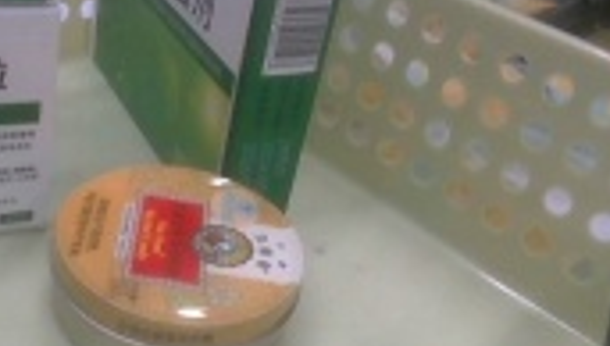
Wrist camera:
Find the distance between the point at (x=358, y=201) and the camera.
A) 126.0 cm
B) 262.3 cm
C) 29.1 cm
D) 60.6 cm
C) 29.1 cm

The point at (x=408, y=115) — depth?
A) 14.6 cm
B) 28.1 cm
B) 28.1 cm

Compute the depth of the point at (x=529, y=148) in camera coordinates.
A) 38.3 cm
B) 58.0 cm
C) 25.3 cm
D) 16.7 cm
C) 25.3 cm

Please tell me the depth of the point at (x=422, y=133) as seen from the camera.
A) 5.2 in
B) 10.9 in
B) 10.9 in

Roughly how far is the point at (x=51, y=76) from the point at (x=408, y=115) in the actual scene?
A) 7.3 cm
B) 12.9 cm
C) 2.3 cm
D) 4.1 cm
B) 12.9 cm

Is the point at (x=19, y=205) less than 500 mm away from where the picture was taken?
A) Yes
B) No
A) Yes

